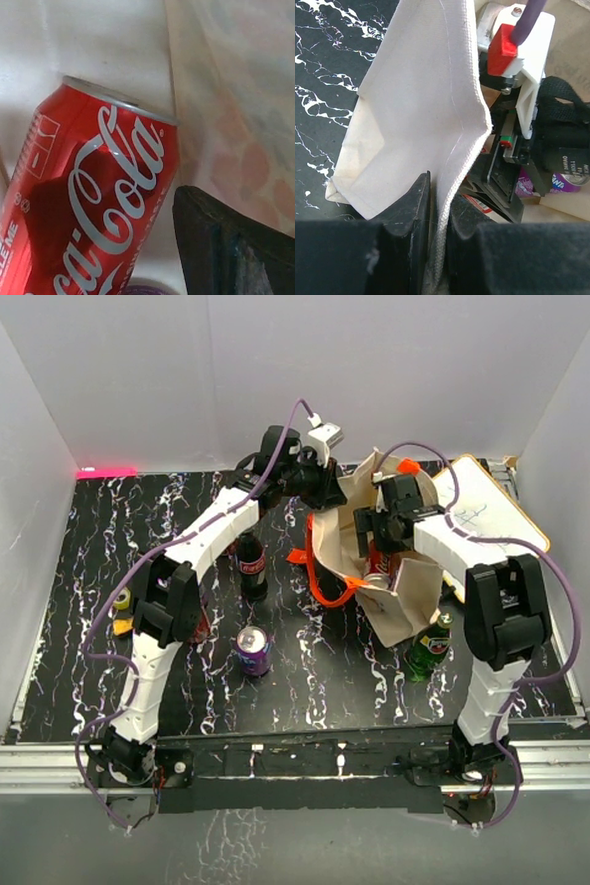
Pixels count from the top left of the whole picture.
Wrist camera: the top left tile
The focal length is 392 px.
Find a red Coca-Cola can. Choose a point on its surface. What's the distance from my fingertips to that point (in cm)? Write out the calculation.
Where the fingertips would meet: pixel (74, 192), depth ≈ 14.9 cm
Red Coca-Cola can: pixel (85, 239), depth ≈ 14.8 cm
Ahead = object depth - fingertip depth = 14.8 - 14.9 = -0.1 cm
Right of the fingertips ≈ 0.4 cm
Down from the fingertips ≈ 1.8 cm
Straight-line distance = √(ahead² + right² + down²) = √((-0.1)² + 0.4² + 1.8²) = 1.8 cm
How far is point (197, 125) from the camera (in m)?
0.202
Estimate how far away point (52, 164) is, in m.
0.147
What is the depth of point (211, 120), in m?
0.202
